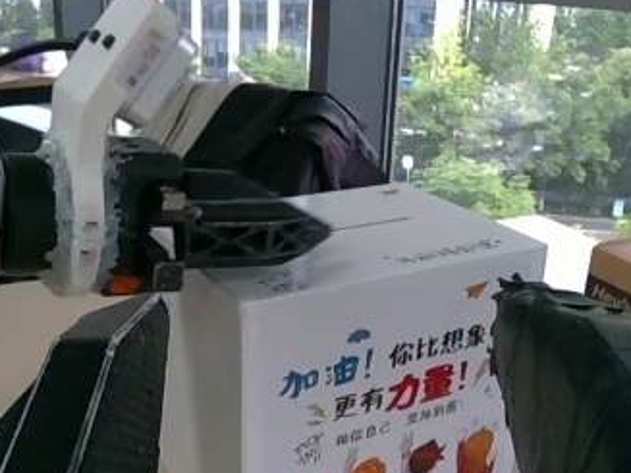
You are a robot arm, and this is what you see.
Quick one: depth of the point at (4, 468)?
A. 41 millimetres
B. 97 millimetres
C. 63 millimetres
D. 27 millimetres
C
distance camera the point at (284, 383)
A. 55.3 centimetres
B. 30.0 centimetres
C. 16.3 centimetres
B
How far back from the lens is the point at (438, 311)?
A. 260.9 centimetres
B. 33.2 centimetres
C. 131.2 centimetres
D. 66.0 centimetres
B
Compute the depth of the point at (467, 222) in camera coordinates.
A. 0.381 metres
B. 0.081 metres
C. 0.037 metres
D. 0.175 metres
A
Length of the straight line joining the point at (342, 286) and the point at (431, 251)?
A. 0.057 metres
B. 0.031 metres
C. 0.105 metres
A
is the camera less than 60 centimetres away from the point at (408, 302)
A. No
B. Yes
B
